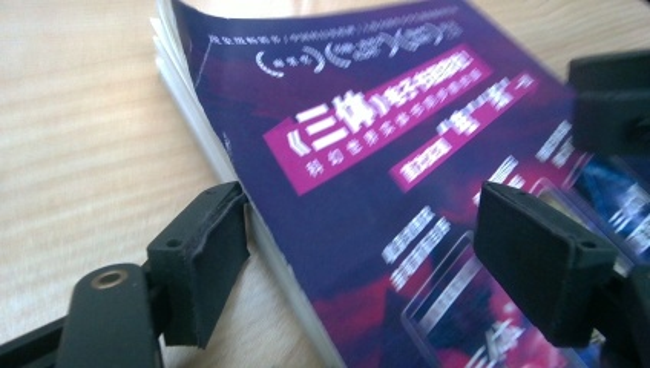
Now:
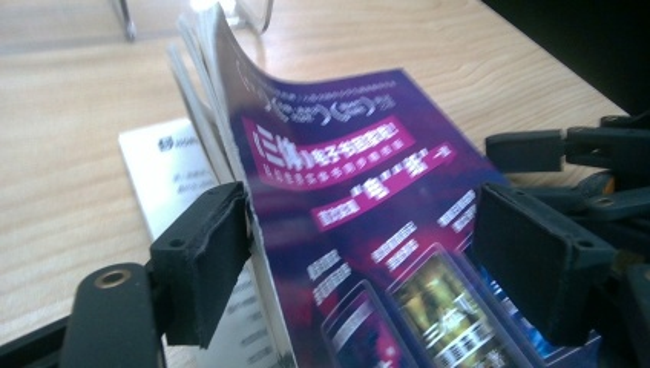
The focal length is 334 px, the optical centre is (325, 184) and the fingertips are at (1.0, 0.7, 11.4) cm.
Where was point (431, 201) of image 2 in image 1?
[525, 135]
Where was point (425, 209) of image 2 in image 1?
[520, 143]
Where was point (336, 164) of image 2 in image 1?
[415, 100]
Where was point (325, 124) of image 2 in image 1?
[393, 56]
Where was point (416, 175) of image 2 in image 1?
[502, 107]
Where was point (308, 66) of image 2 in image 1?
out of view
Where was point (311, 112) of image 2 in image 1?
[376, 43]
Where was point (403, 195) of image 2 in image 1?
[494, 129]
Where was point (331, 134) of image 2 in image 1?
[402, 67]
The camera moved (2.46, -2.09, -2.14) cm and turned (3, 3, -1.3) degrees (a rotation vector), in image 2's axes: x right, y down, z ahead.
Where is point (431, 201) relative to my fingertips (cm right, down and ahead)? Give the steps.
Same point in image 1: (525, 135)
Lens distortion: small
Without the rotation = (525, 135) rotated by (-3, -3, 1.3) degrees = (502, 158)
Shift in x = 502 - 431 = 71 px
Pixels from centre = 502 - 325 = 177 px
Depth = (focal length * move right - pixels from centre * move ahead) / shift = (334 * 2.46 - 177 * (-2.14)) / 71 = (821.64 - (-378.78)) / 71 = 1200.42 / 71 = 16.9 cm
Right of the camera = (x - centre x) * depth / focal length = (431 - 325) * 16.9 / 334 = 5.4 cm
Down from the camera = (y - centre y) * depth / focal length = (201 - 184) * 16.9 / 334 = 0.9 cm
From the fingertips = (right, down, depth) - fingertips = (5.4, 0.9, 16.9) - (1.0, 0.7, 11.4) = (4.4, 0.2, 5.5) cm
Would the fingertips close on that exact spot? no
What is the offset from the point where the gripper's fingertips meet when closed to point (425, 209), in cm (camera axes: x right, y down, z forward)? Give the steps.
Same point in image 1: (520, 143)
Lens distortion: small
Without the rotation = (520, 143) rotated by (-3, -3, 1.3) degrees = (497, 166)
Shift in x = 497 - 425 = 72 px
Pixels from centre = 497 - 325 = 172 px
Depth = (focal length * move right - pixels from centre * move ahead) / shift = (334 * 2.46 - 172 * (-2.14)) / 72 = (821.64 - (-368.08)) / 72 = 1189.72 / 72 = 16.5 cm
Right of the camera = (x - centre x) * depth / focal length = (425 - 325) * 16.5 / 334 = 4.9 cm
Down from the camera = (y - centre y) * depth / focal length = (209 - 184) * 16.5 / 334 = 1.2 cm
From the fingertips = (right, down, depth) - fingertips = (4.9, 1.2, 16.5) - (1.0, 0.7, 11.4) = (3.9, 0.5, 5.1) cm
Would the fingertips close on that exact spot? no
